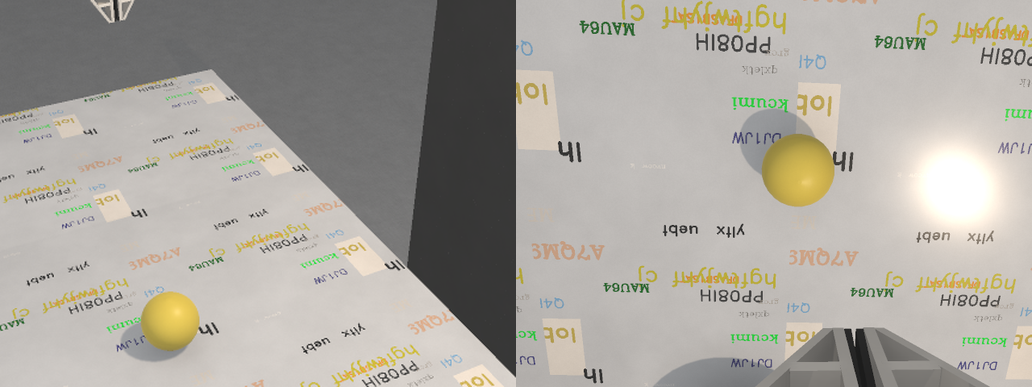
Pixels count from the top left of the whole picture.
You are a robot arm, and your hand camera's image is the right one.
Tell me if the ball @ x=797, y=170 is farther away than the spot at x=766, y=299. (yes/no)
no
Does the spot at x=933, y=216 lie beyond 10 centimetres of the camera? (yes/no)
yes
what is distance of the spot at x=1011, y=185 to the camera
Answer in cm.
~31.1 centimetres
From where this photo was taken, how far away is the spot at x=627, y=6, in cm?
~27.7 centimetres
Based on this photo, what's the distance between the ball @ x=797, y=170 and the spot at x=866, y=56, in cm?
~7.6 centimetres
